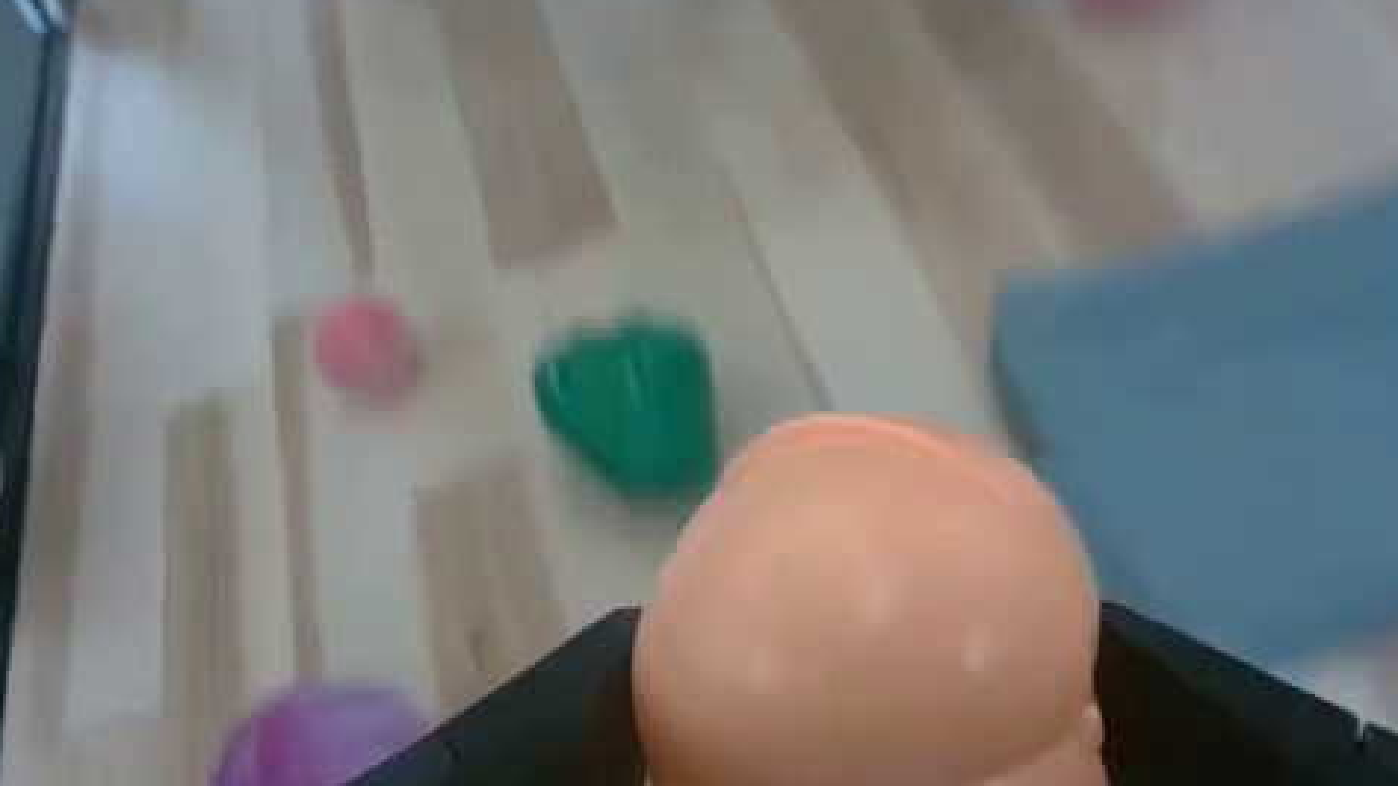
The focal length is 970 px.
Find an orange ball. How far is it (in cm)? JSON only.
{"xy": [867, 704], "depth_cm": 8.2}
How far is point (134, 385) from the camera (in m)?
0.353
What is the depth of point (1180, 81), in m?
0.318
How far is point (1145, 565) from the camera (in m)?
0.230
